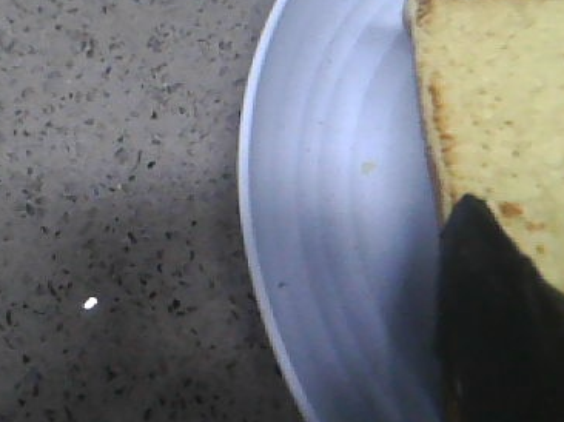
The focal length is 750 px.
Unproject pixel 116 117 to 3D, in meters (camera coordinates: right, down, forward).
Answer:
(-0.047, -0.026, 0.211)

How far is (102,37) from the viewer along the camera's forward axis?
8.56 inches

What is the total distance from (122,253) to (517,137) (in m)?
0.10

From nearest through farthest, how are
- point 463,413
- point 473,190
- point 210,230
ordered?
point 463,413
point 473,190
point 210,230

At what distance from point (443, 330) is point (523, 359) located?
0.02 m

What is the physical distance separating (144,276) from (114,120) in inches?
1.78

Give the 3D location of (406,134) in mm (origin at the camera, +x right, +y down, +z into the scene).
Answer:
(34, -21, 211)

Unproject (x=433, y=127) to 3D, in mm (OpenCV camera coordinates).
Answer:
(37, -21, 191)

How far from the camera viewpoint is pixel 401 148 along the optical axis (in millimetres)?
210

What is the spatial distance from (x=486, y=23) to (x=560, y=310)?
130mm

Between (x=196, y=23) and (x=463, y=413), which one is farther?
(x=196, y=23)

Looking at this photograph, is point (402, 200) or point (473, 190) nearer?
point (473, 190)

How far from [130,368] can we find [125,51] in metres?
0.09

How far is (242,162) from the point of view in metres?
0.18

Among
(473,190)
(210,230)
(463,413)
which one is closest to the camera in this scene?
(463,413)

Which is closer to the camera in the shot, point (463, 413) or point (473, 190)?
point (463, 413)

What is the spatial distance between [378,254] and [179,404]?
0.205ft

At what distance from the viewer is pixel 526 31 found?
0.651 feet

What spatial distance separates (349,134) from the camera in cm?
20.9

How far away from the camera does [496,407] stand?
3.74 inches

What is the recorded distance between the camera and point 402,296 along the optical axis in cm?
19.9

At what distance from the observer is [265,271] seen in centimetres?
17.3

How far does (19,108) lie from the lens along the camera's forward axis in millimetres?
209
